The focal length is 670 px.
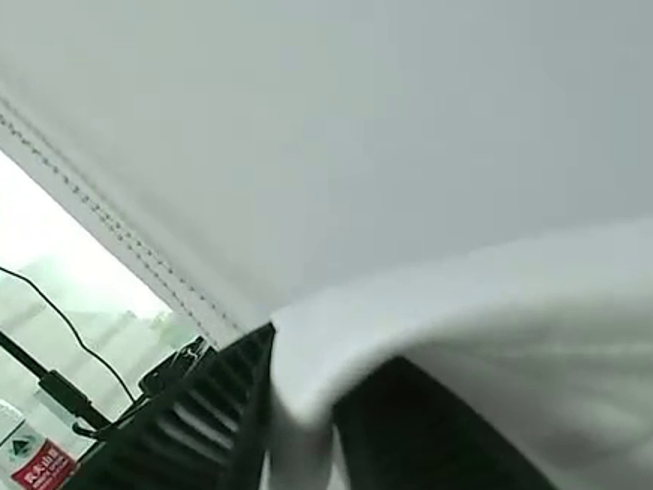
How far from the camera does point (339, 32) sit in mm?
482

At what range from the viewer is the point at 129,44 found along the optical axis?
530 mm

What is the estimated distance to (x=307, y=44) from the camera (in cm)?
49.1

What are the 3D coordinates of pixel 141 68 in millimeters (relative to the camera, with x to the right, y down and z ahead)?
(-146, -140, 535)

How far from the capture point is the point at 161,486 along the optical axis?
9.0 cm

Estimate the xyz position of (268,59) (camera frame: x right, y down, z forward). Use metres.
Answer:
(-0.043, -0.139, 0.504)

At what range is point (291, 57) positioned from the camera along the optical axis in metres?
0.499

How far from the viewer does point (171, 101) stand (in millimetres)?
539

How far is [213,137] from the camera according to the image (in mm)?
541

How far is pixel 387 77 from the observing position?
48.5 centimetres

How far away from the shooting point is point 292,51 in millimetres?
496
